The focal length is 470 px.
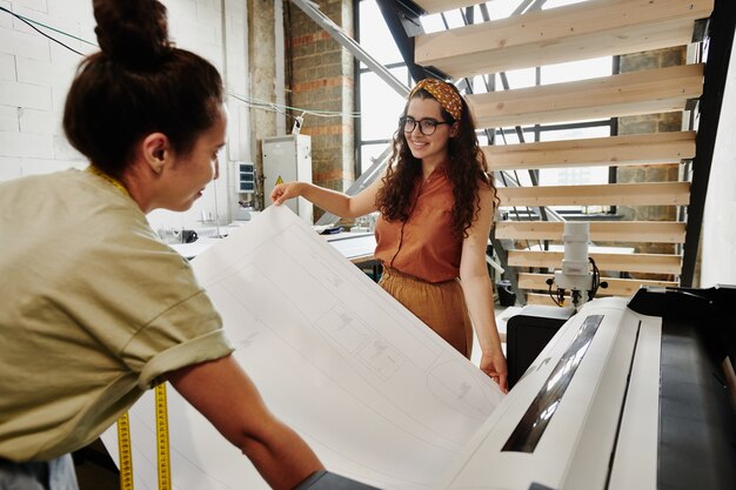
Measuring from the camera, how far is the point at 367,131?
19.3 feet

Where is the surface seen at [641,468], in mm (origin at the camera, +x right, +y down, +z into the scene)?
(239, 196, 414)

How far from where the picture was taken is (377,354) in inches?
37.1

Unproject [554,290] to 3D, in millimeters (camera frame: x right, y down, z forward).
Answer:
(1269, 312, 3219)

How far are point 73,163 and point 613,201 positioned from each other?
368cm

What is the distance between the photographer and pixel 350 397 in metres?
0.90

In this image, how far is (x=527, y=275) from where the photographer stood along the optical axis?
333 centimetres

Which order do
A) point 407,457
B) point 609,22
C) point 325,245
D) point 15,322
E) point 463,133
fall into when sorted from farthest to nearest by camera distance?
point 609,22, point 463,133, point 325,245, point 407,457, point 15,322

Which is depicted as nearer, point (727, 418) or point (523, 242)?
point (727, 418)

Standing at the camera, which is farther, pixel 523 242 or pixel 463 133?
pixel 523 242

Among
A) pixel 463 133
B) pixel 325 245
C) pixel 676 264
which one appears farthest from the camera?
pixel 676 264

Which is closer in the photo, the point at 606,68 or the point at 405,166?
the point at 405,166

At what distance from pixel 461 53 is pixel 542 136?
353 cm

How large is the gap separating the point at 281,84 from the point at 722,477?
5931 mm

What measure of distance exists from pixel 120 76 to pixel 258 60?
5.26m

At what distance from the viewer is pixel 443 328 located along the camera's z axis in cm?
136

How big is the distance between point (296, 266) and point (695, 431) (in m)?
0.82

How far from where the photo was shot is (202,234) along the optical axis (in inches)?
157

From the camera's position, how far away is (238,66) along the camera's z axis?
515cm

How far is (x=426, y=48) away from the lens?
206 cm

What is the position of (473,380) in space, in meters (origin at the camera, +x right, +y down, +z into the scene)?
(0.20, 0.25, 0.89)

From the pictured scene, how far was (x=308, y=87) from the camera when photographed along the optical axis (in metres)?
5.78

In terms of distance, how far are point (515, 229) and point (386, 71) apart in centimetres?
130
